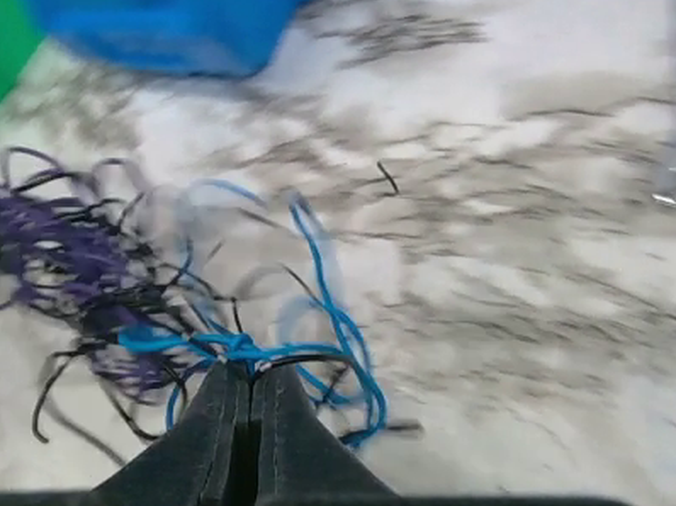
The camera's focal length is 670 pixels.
range to point x=583, y=72: 28.6 cm
point x=654, y=141 distance from lens: 26.2 cm
range to point x=646, y=479: 22.0 cm
closer to camera (point x=355, y=391 vs point x=78, y=114): Point x=355, y=391
3D dist point x=391, y=318 to point x=646, y=479: 11.0 cm
